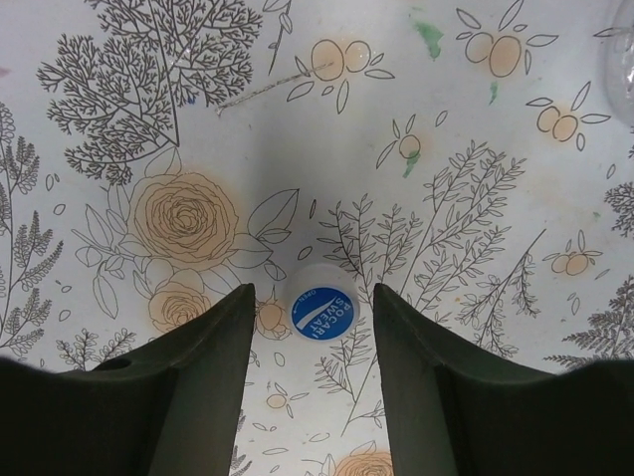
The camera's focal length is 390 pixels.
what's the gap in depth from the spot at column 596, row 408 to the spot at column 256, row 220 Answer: Roughly 117 millimetres.
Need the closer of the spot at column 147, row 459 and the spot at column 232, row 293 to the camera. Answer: The spot at column 147, row 459.
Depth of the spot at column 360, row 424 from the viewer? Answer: Roughly 197 millimetres.
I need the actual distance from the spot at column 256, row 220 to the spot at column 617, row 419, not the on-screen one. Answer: Roughly 130 millimetres.
